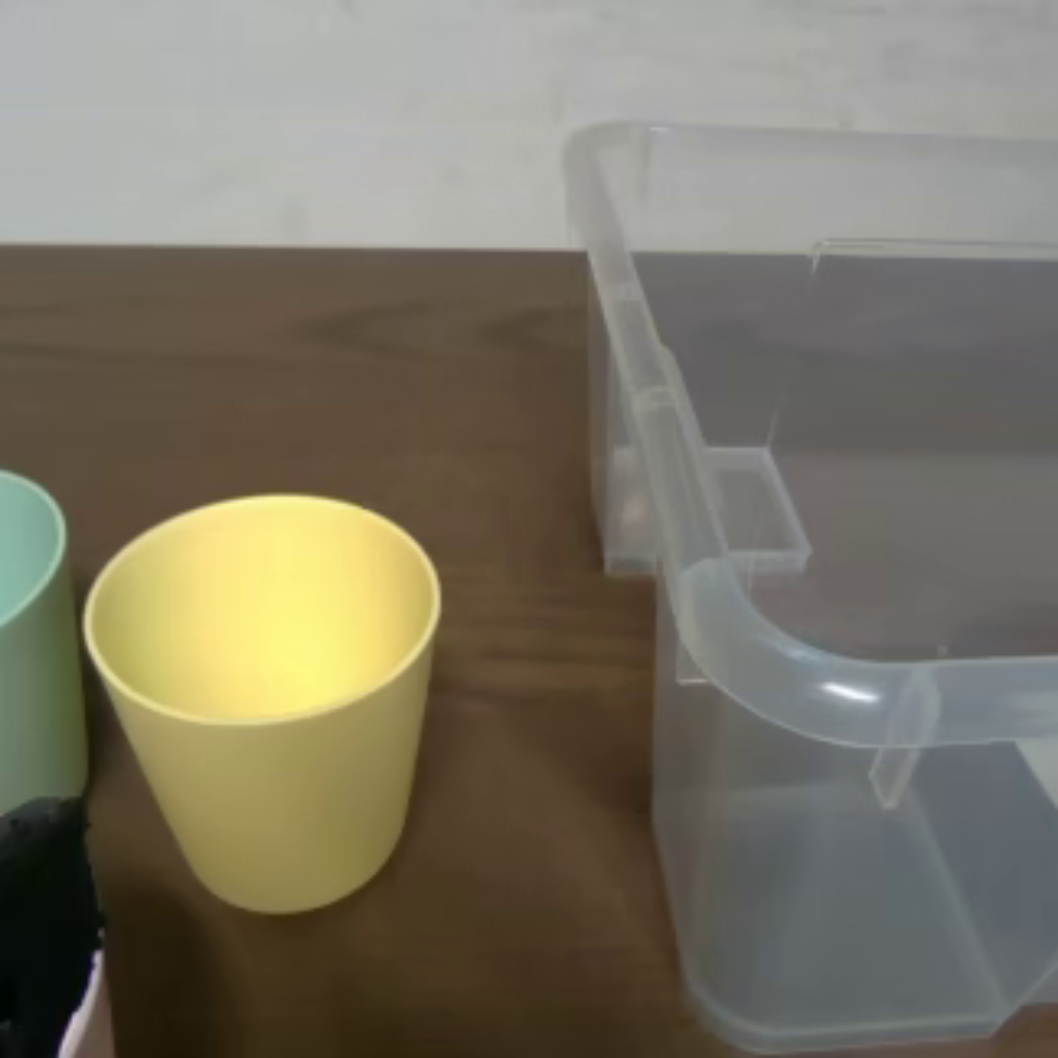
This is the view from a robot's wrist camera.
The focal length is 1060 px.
From this view, does the yellow cup appear wider than 3 cm?
Answer:
yes
To be horizontally centred in the wrist-camera photo, does the yellow cup need to move right or left?
Answer:
right
